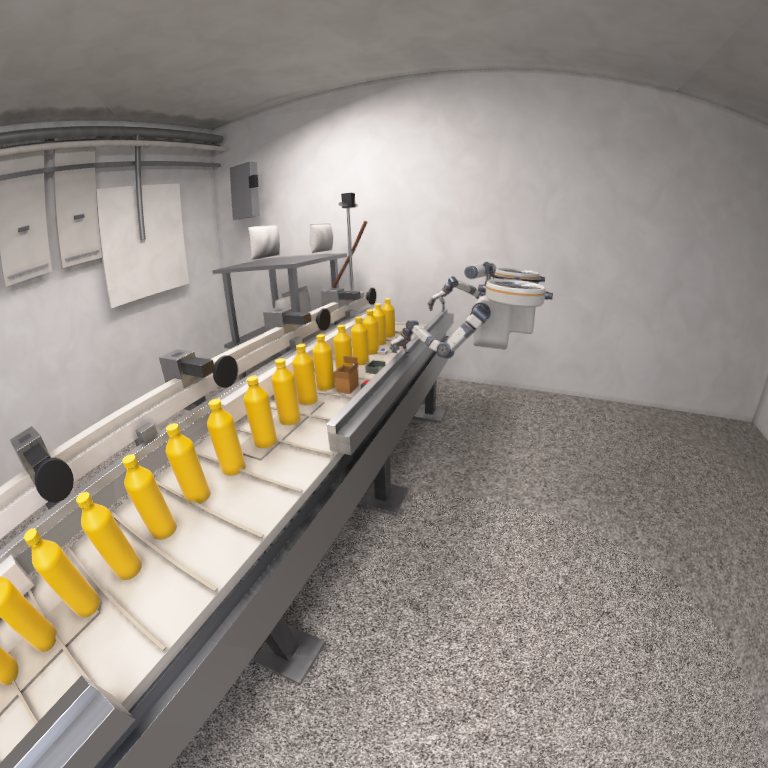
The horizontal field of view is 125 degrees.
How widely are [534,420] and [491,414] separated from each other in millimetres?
429

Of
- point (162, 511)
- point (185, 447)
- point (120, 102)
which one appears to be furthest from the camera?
point (120, 102)

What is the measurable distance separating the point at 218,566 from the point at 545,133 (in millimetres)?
4024

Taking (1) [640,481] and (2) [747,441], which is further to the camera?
(2) [747,441]

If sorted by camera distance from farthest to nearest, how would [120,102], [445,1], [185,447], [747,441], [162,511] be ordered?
[747,441] > [120,102] > [445,1] > [185,447] > [162,511]

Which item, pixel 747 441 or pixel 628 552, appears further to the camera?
pixel 747 441

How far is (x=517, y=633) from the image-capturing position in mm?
1346

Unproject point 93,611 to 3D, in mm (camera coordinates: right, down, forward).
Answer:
(-865, 678, 637)

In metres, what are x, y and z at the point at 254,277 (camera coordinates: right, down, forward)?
(-1.797, -1.478, 4.523)

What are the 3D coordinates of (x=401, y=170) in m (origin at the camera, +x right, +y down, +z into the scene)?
(0.186, -2.267, 3.274)

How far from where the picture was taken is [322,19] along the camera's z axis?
5.267 ft

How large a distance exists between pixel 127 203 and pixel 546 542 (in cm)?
499.6

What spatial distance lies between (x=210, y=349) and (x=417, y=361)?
150.54 inches

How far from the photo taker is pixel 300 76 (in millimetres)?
2618

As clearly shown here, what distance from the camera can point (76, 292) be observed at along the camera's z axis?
2660 mm

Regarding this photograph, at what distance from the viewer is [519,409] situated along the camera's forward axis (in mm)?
3369

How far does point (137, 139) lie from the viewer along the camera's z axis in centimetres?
261.7

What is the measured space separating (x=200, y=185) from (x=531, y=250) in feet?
14.27

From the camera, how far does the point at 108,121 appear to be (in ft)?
7.59

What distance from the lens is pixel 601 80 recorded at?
2.07 m

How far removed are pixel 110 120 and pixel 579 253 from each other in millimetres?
5364

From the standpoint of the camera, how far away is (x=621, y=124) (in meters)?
2.22

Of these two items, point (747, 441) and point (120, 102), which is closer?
point (120, 102)
